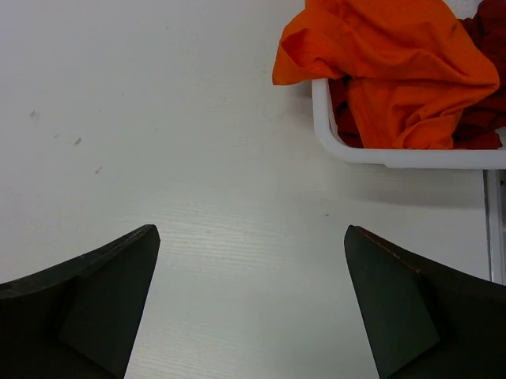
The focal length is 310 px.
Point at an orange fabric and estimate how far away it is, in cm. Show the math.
Pixel: (412, 61)
Edge pixels: (273, 74), (496, 74)
Size in pixels = 496 - 273 = 223 px
Physical size ≈ 19.3 cm
Depth = focal length × physical size / size in pixels = 310 × 19.3 / 223 = 26.8 cm
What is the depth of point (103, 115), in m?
0.451
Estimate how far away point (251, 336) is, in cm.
33.9
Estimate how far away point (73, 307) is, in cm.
8.1
